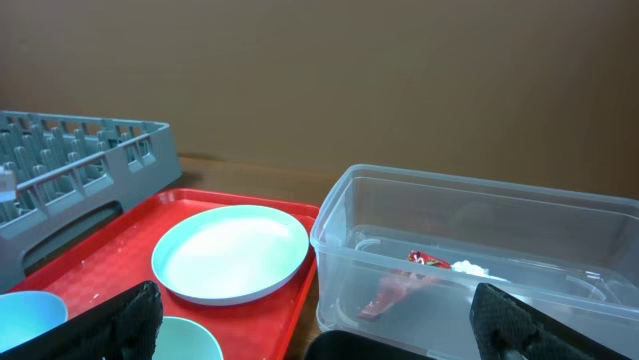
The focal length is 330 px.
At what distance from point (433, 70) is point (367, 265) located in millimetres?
388

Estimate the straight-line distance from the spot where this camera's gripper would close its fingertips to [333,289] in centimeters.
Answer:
21.4

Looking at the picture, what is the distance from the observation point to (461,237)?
0.402m

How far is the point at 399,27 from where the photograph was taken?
1.658 ft

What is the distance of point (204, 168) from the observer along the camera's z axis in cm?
65.9

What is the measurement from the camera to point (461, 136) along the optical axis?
0.548 meters

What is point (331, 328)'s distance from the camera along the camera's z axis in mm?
303

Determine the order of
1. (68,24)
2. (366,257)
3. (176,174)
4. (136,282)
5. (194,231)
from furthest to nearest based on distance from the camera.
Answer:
(68,24) → (176,174) → (194,231) → (136,282) → (366,257)

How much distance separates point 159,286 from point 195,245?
0.072m

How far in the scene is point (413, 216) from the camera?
0.409 m

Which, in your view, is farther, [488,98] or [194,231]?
[488,98]

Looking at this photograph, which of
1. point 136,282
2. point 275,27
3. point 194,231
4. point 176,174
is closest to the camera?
point 136,282

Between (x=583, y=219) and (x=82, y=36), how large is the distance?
3.000 feet

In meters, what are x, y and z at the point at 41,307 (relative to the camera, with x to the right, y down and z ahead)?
(-0.240, 0.112, 0.280)

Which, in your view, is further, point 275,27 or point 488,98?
point 275,27

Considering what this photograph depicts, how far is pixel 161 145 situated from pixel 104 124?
0.159 meters

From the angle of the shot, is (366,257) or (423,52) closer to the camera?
(366,257)

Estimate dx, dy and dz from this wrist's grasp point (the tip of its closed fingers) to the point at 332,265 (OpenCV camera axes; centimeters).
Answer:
(1.4, 3.8, 17.9)

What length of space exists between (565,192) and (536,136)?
19.9 cm

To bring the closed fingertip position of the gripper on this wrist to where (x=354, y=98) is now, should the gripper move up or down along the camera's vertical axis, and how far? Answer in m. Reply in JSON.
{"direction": "up", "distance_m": 0.176}

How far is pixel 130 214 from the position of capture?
0.467 m

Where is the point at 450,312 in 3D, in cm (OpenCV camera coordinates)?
(10.3, 10.2, 24.6)

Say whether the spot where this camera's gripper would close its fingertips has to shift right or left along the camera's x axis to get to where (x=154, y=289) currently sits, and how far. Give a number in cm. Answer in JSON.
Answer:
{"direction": "left", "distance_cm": 4.6}

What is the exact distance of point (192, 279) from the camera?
359mm

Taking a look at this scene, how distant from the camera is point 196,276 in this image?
36.4 cm

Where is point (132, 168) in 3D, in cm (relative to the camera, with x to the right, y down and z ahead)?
(-29.0, -1.6, 50.6)

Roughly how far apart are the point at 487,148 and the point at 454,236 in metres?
0.220
